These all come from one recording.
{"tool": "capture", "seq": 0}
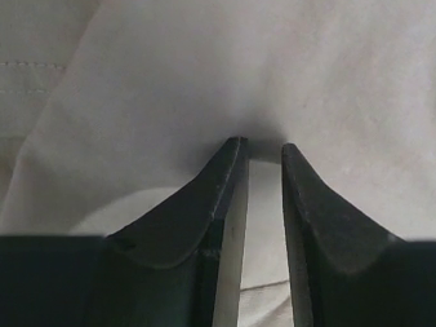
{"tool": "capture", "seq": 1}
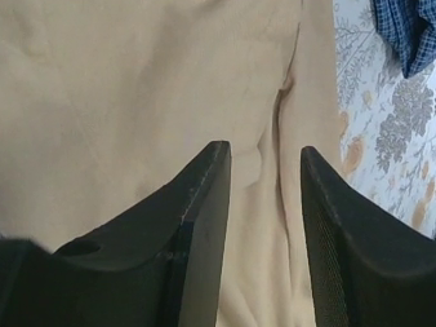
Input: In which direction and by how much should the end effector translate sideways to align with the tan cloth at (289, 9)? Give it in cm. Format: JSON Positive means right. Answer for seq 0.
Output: {"right_cm": 0.7}
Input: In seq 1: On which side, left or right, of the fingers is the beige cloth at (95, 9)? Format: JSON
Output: {"estimate": "left"}
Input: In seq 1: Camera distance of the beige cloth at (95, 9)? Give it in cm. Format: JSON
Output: {"estimate_cm": 22.4}
